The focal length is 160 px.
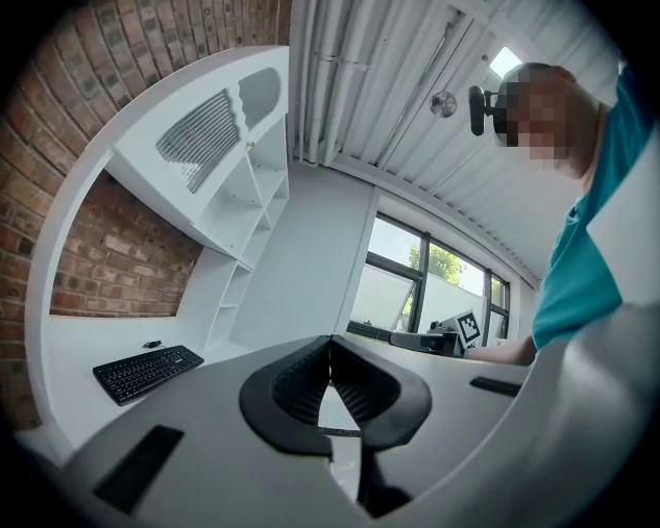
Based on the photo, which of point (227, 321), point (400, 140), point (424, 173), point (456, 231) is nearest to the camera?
point (227, 321)

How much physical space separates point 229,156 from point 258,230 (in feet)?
2.390

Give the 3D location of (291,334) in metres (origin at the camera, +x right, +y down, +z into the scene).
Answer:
(-0.333, 0.615, 1.278)

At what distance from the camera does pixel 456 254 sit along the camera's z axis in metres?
2.288

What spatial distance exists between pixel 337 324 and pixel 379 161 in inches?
75.99

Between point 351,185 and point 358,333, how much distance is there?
68.03 inches

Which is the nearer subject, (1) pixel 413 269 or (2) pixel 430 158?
(2) pixel 430 158

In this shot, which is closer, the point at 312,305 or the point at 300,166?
the point at 312,305

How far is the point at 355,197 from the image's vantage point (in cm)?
173.8

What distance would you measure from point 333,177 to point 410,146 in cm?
95.5

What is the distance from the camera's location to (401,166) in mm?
1655

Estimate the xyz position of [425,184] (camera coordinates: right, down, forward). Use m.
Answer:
(1.270, -1.050, 1.771)

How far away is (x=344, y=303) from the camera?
56.21 inches

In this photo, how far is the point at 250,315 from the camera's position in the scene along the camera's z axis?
1.254 m

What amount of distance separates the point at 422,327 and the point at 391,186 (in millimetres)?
1934

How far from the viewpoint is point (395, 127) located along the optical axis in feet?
4.078

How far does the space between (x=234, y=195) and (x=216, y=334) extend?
2.871ft

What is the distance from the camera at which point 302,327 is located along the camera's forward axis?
1309mm

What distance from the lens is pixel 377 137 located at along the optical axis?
1.423 meters

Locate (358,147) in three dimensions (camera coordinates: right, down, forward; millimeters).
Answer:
(337, -1400, 1617)

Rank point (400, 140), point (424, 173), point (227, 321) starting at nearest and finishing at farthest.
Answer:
point (227, 321) < point (400, 140) < point (424, 173)

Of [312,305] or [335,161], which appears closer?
[312,305]

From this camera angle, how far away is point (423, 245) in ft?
7.021
